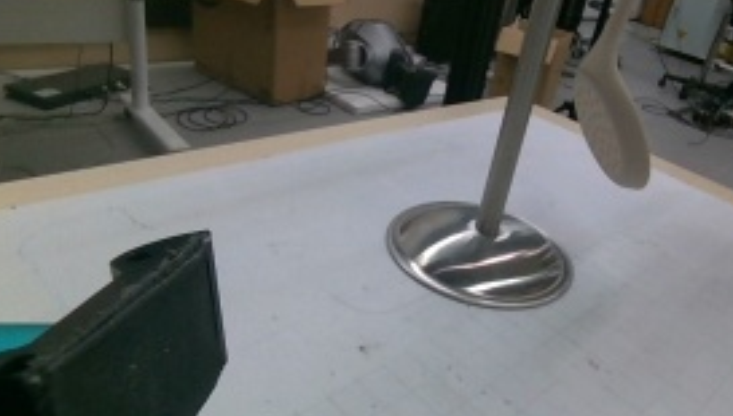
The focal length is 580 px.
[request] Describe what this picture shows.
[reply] A black gripper part reaches over a white tabletop where a metal stand with a round base holds a pole, with a beige utensil hanging nearby and boxes and cables on the floor behind.
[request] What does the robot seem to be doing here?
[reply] Possibly handling a hanging kitchen utensil
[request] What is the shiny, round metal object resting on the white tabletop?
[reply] It is the base of an upright metal stand.
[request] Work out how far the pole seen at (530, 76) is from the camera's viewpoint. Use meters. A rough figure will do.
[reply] ~0.4 m
